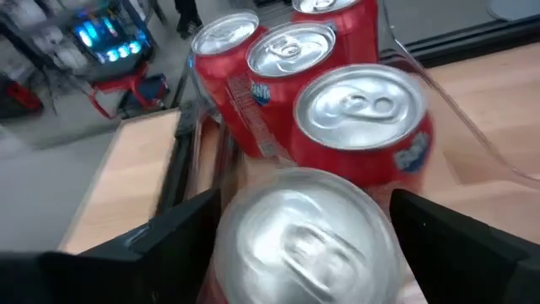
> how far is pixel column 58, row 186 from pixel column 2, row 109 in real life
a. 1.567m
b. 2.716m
a
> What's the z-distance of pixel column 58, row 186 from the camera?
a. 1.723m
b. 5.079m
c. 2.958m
a
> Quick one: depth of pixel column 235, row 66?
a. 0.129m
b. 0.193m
b
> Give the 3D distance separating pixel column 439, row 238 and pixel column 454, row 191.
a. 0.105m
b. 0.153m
b
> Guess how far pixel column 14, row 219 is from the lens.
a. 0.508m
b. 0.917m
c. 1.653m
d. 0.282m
c
